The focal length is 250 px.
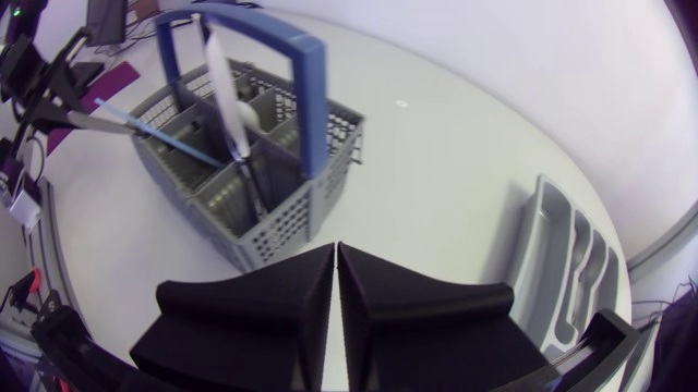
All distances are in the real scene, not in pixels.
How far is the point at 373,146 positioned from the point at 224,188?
236 mm

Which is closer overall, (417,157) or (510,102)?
(417,157)

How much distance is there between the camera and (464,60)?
1.752 ft

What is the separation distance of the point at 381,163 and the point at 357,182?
0.050 m

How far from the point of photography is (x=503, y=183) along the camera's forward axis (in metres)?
0.351

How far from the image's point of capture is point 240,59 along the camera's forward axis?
1.626 feet

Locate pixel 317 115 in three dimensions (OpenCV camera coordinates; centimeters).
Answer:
(-1.2, -3.7, 13.3)

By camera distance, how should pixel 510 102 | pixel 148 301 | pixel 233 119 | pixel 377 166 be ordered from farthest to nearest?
1. pixel 510 102
2. pixel 377 166
3. pixel 148 301
4. pixel 233 119

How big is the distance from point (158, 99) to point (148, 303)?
234 mm

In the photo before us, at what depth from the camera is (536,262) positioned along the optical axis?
10.50 inches

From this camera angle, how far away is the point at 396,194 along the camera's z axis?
0.315 metres

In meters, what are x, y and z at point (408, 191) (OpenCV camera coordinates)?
(0.092, 0.010, 0.320)

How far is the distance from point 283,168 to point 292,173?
0.036 feet

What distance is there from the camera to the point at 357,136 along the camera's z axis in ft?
0.695

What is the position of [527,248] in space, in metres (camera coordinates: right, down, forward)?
(0.222, 0.077, 0.224)

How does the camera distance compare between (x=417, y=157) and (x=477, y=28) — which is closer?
(x=417, y=157)

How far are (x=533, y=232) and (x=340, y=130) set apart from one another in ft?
0.871

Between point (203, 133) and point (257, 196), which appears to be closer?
point (257, 196)

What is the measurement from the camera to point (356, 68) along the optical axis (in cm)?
50.3

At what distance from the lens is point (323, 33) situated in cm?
62.0

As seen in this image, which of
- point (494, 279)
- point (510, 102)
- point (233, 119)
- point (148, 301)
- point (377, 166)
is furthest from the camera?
point (510, 102)

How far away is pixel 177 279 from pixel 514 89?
770 mm

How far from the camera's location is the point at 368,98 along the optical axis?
1.423 ft
